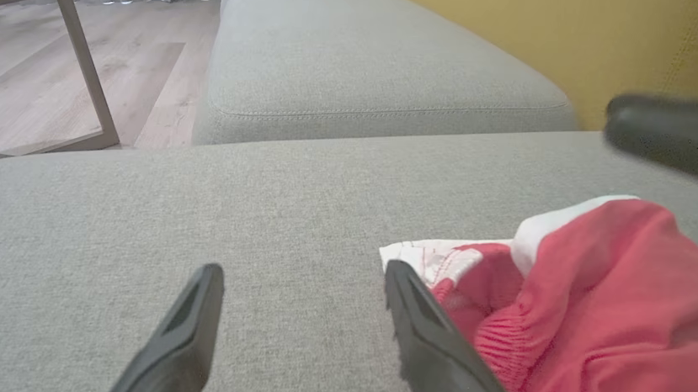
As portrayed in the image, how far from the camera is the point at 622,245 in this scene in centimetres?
17.6

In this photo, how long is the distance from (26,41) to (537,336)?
2804 mm

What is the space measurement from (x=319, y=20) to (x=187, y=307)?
0.873 meters

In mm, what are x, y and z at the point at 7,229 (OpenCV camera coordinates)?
(-226, 21, 245)

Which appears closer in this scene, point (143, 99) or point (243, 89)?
point (243, 89)

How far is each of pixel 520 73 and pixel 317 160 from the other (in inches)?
18.70

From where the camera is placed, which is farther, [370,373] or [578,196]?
[578,196]

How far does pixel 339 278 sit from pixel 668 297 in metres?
0.137

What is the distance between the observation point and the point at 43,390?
153 mm

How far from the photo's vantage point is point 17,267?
214 millimetres

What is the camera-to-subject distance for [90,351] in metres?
0.171

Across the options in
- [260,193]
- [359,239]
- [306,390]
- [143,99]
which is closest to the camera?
[306,390]

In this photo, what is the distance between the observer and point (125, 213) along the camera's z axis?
0.264m

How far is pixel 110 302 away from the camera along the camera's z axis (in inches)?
7.69

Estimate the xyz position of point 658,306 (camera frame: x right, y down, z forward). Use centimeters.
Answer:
(10.9, 3.9, 15.0)

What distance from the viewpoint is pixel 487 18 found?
959mm

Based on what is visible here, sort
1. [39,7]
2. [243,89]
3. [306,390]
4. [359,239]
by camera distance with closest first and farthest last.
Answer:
[306,390] < [359,239] < [243,89] < [39,7]

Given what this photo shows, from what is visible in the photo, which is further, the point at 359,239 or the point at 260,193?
the point at 260,193

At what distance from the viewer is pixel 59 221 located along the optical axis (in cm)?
25.4

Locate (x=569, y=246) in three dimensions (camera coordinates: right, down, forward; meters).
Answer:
(0.082, 0.019, 0.160)

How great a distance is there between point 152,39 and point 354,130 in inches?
83.18

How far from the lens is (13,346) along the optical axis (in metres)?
0.169

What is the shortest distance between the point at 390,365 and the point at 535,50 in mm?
771
